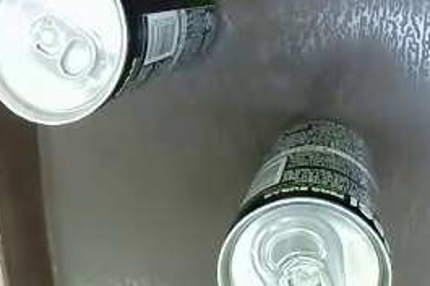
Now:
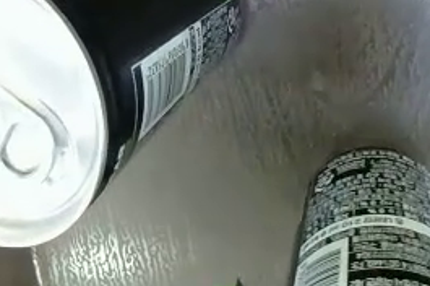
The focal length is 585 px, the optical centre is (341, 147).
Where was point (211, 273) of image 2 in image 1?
[193, 235]
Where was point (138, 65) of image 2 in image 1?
[146, 16]
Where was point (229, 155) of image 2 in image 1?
[208, 133]
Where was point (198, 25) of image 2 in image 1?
[184, 11]
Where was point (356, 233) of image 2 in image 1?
[293, 154]
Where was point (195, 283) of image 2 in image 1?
[180, 244]
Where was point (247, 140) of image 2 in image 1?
[221, 121]
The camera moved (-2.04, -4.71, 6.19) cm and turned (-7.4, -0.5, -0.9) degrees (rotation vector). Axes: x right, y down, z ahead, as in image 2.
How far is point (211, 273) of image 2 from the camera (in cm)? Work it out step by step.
Match in image 1: (193, 235)
Lens distortion: small
With the camera's turn undone = (193, 235) rotated by (7.4, 0.5, 0.9) degrees = (199, 156)
Disparity in y = 156 - 273 = -117 px
Pixels from centre = 156 - 147 = 9 px
Depth = (focal length · move down - pixels from centre · move ahead) / disparity = (585 · (-4.71) - 9 · 6.19) / (-117) = (-2755.35 - 55.71) / (-117) = -2811.06 / (-117) = 24.0 cm
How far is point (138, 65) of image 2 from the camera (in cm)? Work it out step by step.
Match in image 1: (146, 16)
Lens distortion: too large to triangulate
Depth by eye ≈ 9.9 cm
